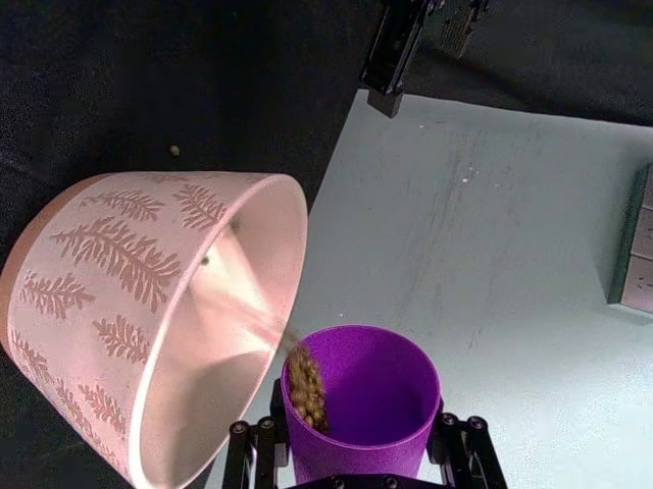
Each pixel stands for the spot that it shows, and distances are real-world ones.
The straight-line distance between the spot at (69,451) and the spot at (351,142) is 72.4cm.
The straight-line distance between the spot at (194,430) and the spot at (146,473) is 6.0cm.
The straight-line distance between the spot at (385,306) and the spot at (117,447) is 65.4cm.
